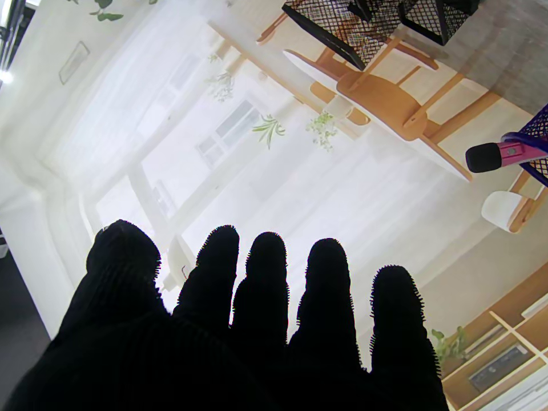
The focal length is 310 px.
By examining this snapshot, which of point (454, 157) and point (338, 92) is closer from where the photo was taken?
point (454, 157)

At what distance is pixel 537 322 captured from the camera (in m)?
0.385

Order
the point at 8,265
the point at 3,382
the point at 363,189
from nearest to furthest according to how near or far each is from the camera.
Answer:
the point at 363,189 → the point at 3,382 → the point at 8,265

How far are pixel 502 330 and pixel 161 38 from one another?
0.907 m

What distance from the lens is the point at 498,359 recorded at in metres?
0.394

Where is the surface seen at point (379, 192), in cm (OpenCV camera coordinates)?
(16.0, -2.0, 48.5)

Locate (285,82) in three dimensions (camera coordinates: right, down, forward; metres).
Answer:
(0.022, -0.244, 0.625)

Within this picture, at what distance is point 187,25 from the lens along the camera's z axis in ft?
2.496

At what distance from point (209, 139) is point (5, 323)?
2.866m

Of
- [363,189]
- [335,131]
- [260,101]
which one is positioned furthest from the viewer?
[260,101]

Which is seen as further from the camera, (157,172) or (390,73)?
(157,172)

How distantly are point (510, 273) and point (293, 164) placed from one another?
34.2cm

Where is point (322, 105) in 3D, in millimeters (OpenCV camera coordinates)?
(86, -177, 564)

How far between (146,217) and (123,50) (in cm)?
49.5

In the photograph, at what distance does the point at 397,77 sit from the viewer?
20.37 inches

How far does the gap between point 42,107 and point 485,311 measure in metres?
1.215

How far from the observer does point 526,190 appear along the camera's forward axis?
1.369 feet

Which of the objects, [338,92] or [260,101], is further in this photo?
[260,101]

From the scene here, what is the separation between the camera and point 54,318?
78.2cm

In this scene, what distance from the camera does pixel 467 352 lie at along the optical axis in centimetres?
40.7

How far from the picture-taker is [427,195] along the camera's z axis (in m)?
0.460

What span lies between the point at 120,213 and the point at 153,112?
270 millimetres

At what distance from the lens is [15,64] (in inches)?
39.54
